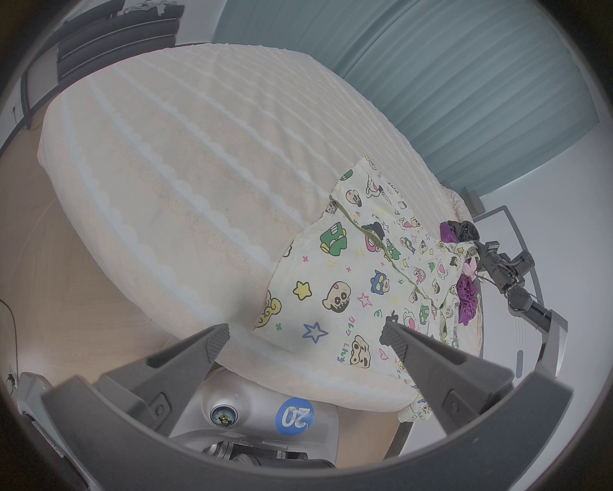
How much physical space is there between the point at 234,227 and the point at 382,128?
0.892 metres

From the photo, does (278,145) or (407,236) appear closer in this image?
(278,145)

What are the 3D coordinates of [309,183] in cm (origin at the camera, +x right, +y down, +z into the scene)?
(0.6, -9.9, 25.8)

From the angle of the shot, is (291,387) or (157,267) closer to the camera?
(157,267)

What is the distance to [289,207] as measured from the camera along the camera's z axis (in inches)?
8.72

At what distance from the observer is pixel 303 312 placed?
179 millimetres

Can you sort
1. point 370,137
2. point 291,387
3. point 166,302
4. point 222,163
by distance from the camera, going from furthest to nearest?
point 370,137
point 222,163
point 291,387
point 166,302

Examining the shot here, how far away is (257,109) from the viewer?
264 millimetres

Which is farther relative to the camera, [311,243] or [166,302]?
[311,243]

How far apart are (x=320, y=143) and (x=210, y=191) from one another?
0.261 m

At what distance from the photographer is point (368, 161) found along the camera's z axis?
353mm

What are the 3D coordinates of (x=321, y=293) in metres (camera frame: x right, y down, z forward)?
(0.019, 0.058, 0.196)

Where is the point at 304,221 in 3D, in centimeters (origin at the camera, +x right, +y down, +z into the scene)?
(-0.2, -3.3, 22.6)

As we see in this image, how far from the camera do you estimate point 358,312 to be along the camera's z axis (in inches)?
8.48

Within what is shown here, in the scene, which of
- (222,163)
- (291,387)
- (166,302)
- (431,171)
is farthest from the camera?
(431,171)

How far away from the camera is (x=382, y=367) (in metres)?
0.208

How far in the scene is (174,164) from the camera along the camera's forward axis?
6.12 inches

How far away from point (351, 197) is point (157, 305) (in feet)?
1.062

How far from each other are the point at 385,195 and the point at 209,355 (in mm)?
420

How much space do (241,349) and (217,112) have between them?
13.64 inches

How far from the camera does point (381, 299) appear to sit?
248 mm

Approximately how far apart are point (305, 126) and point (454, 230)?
84.1 cm

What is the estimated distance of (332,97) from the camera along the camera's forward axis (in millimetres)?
505
